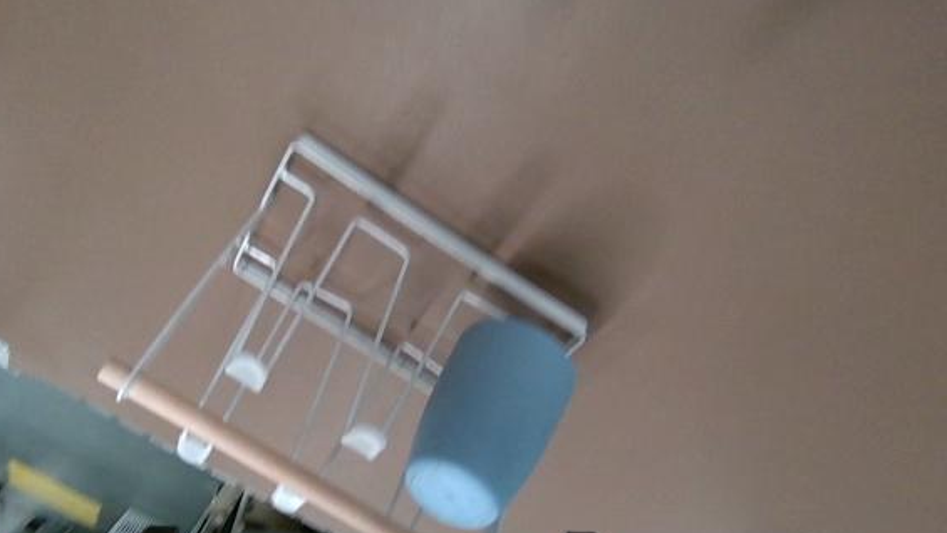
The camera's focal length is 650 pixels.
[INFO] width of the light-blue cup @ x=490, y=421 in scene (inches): 2.6
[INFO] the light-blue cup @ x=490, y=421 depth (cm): 33.1
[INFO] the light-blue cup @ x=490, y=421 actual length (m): 0.119
